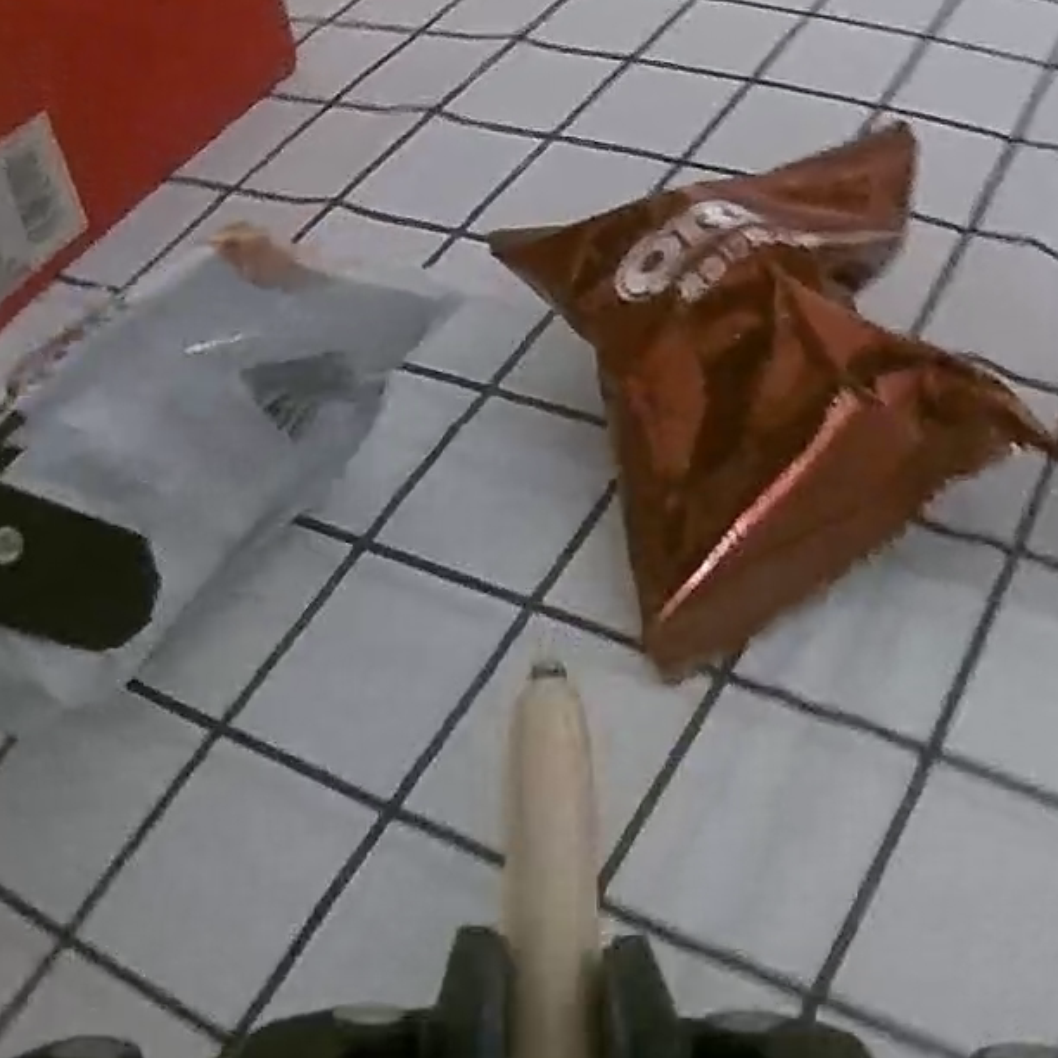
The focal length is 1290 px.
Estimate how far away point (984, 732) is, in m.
0.202
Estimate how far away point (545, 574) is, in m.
0.233
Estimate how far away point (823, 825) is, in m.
0.197
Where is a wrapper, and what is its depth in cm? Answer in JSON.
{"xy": [777, 431], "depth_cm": 20.4}
